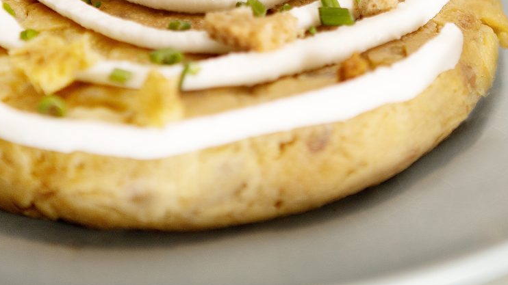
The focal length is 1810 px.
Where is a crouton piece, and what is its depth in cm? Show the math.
Location: (250, 29)
Opposite edges: (202, 25), (298, 32)
Apparent size = √((298 - 202)² + (32 - 25)²) = 96 px
Physical size ≈ 2.0 cm
Depth = focal length × physical size / apparent size = 1810 × 2.0 / 96 = 37.7 cm
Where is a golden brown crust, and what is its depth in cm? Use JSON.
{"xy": [168, 178], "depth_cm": 35.0}
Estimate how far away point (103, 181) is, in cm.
35.0
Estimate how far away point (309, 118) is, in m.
0.358
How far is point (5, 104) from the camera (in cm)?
36.1
